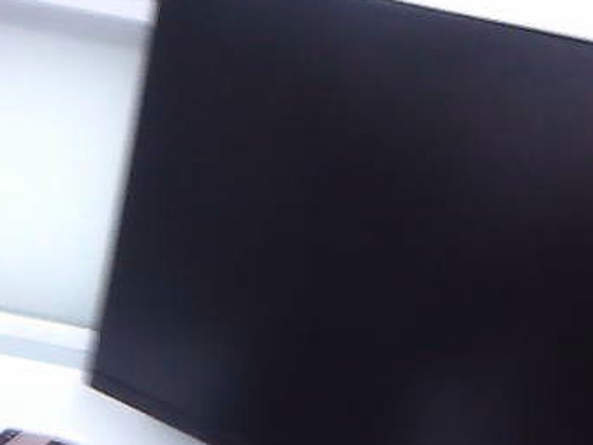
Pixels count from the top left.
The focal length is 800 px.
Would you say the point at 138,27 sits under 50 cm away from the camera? No
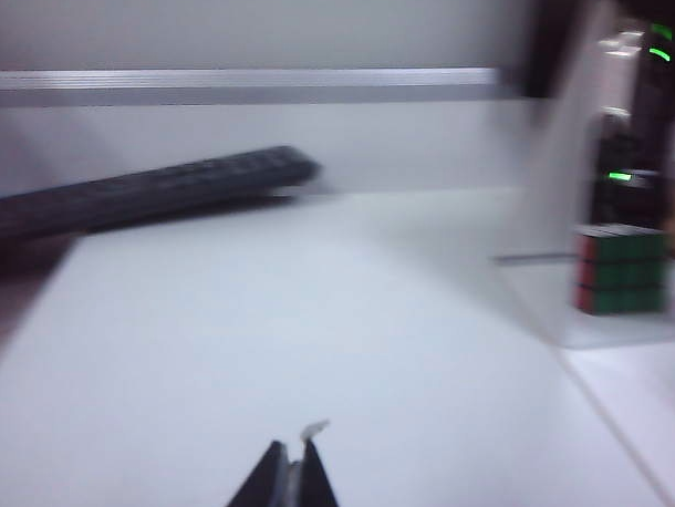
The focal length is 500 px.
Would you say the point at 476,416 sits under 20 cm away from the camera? No
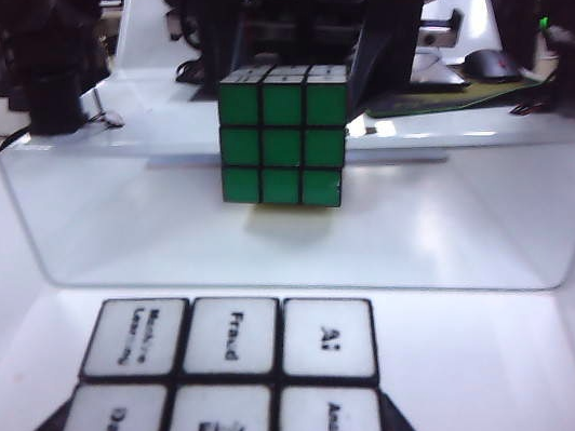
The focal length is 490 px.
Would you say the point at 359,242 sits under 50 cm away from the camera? Yes
